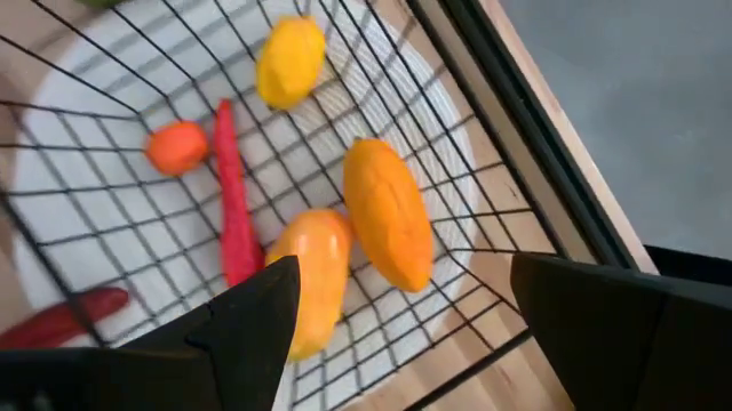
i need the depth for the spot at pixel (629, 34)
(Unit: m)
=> Approx. 1.221 m.
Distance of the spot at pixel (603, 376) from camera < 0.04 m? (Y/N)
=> N.
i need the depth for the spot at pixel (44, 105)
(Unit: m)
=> Approx. 0.299 m.
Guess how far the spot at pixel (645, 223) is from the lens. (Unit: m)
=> Approx. 1.242 m.
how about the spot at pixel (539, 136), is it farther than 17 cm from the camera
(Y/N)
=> Y.
